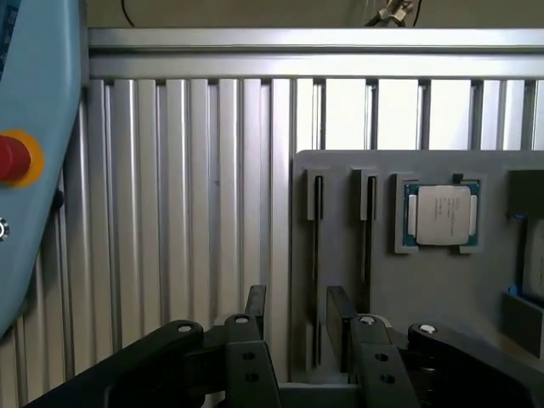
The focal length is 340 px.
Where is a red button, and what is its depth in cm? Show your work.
Pixel: (13, 157)
Edges: (15, 138), (15, 179)
Apparent size = 179 − 138 = 41 px
Real size ≈ 2.5 cm
Distance from the camera = focal length × real size / apparent size = 340 × 2.5 / 41 = 20.7 cm
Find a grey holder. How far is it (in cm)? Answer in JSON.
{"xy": [493, 280], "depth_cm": 25.3}
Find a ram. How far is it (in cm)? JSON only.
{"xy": [315, 255], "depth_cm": 25.3}
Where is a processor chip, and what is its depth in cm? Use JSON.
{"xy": [443, 212], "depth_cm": 23.6}
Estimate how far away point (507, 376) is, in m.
0.077
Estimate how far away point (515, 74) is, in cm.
25.1
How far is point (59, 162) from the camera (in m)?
0.222
